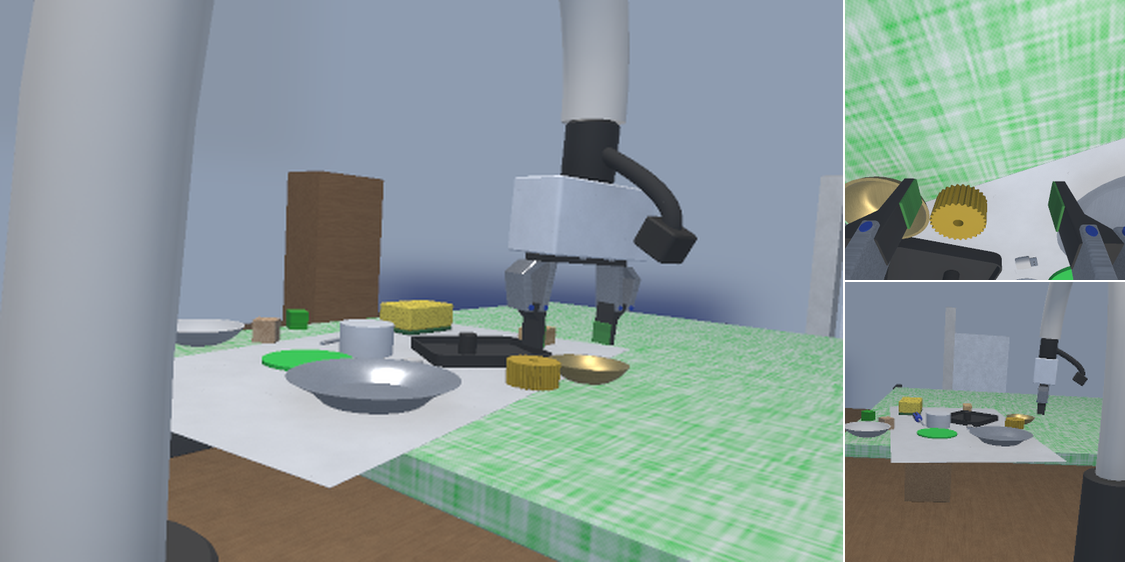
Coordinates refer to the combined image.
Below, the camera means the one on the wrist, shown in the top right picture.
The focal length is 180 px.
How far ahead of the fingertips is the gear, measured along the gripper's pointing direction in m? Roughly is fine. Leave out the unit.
0.03
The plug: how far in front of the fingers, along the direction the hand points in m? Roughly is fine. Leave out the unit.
0.05
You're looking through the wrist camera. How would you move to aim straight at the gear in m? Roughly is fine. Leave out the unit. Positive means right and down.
-0.02, +0.05
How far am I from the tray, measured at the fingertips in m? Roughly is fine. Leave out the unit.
0.20
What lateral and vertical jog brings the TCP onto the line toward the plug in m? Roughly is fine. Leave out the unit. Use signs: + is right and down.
+0.04, +0.16
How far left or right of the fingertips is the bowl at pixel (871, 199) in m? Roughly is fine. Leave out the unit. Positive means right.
-0.11
